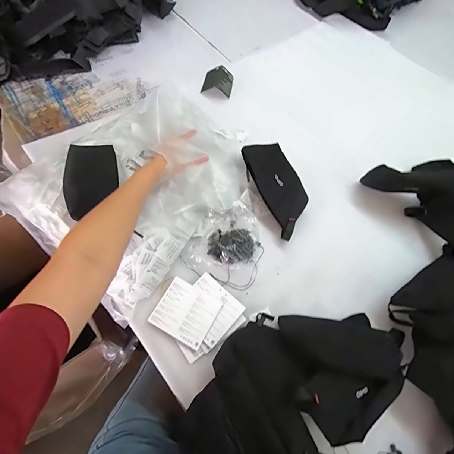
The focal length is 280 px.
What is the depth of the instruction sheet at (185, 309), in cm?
48.5
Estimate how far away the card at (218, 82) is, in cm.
75.8
